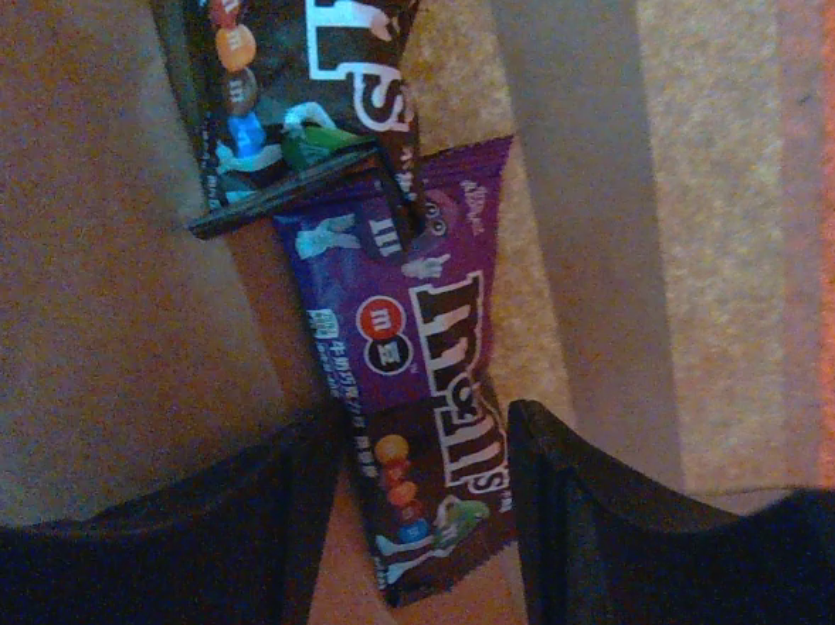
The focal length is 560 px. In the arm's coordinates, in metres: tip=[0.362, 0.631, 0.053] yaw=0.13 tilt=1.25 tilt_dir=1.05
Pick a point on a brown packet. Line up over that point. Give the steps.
Brown packet: pixel (305, 87)
Going straight down, the gripper lands at: (424, 408)
Offset right in the picture ≈ -0.051 m
Offset up in the picture ≈ 0.064 m
Picture right, in the arm's axes = (cos(yaw), sin(yaw)) = (cos(0.13), sin(0.13)) = (0.992, 0.130)
Picture up, in the arm's axes = (-sin(yaw), cos(yaw)) = (-0.130, 0.992)
Move = offset right × picture right + offset up × picture up = -0.051 × (0.992, 0.130) + 0.064 × (-0.130, 0.992) = (-0.059, 0.057) m
New position = tip + move = (0.362, 0.631) + (-0.059, 0.057) = (0.303, 0.688) m
Distance to move = √((-0.059)² + 0.057²) = 0.082 m
Lined up before moving (within 0.02 m)? 0.082 ≥ 0.02, so no
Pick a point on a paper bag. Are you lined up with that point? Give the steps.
Paper bag: pixel (114, 284)
Going straight down, the gripper lands at: (424, 408)
Offset right in the picture ≈ -0.068 m
Offset up in the picture ≈ 0.029 m
Picture right, in the arm's axes = (cos(yaw), sin(yaw)) = (cos(0.13), sin(0.13)) = (0.992, 0.130)
Picture up, in the arm's axes = (-sin(yaw), cos(yaw)) = (-0.130, 0.992)
Move = offset right × picture right + offset up × picture up = -0.068 × (0.992, 0.130) + 0.029 × (-0.130, 0.992) = (-0.071, 0.020) m
New position = tip + move = (0.362, 0.631) + (-0.071, 0.020) = (0.291, 0.651) m
Distance to move = √((-0.071)² + 0.020²) = 0.074 m
Lined up (within 0.02 m)? 0.074 ≥ 0.02, so no
